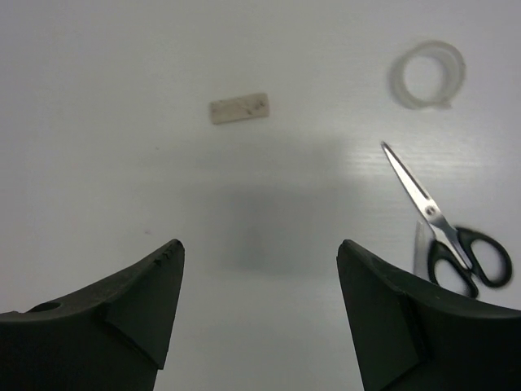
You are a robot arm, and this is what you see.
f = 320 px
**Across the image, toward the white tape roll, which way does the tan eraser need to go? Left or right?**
right

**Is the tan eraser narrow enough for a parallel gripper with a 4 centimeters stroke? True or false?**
true

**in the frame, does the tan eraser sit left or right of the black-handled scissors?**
left

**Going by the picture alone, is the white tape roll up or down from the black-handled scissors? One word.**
up

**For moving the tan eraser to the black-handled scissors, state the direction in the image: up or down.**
down

